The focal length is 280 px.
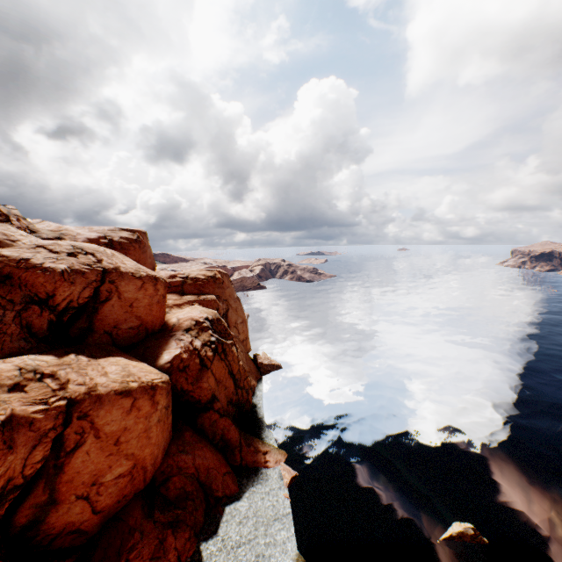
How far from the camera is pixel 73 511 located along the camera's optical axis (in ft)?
68.4

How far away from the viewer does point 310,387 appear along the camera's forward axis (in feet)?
162

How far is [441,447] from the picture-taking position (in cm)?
3497

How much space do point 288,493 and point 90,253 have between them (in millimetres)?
34541

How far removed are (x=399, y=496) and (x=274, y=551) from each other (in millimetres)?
13638

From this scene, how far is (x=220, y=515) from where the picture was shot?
25312 mm

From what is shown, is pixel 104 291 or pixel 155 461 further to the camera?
pixel 104 291

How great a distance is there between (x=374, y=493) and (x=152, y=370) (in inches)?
1029

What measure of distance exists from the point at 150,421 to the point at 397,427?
31.9 m

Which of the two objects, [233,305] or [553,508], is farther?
[233,305]

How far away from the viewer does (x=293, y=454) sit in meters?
34.7

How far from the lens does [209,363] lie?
34906mm

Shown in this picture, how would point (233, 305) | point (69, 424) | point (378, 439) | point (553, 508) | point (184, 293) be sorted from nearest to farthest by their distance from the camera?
point (69, 424) → point (553, 508) → point (378, 439) → point (184, 293) → point (233, 305)

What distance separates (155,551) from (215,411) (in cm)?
1333

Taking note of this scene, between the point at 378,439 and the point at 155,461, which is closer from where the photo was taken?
the point at 155,461

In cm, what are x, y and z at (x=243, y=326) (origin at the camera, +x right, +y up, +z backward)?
(-836, -1013, -6294)

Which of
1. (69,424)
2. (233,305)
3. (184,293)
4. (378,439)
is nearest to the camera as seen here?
(69,424)

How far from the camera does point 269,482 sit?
3012 cm

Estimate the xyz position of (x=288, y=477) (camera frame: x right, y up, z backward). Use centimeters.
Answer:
(83, -2170, -3106)

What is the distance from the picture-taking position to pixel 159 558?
68.7 ft

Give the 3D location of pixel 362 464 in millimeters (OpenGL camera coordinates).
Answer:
(9467, -21441, -32750)

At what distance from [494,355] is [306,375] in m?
40.8

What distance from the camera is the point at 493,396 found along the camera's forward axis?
1777 inches
